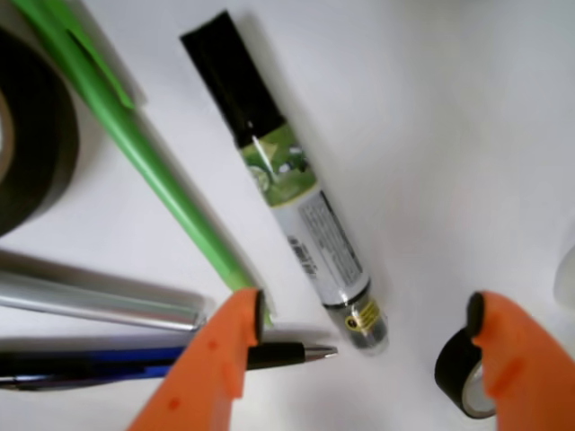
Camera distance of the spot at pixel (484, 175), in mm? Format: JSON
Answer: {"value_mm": 144}
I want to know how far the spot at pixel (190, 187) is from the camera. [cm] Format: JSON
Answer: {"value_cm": 10.5}
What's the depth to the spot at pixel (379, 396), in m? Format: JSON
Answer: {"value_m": 0.159}
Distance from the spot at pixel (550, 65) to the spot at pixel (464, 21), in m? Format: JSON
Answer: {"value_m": 0.054}
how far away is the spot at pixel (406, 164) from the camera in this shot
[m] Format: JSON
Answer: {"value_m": 0.129}
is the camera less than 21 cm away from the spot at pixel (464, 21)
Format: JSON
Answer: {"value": true}
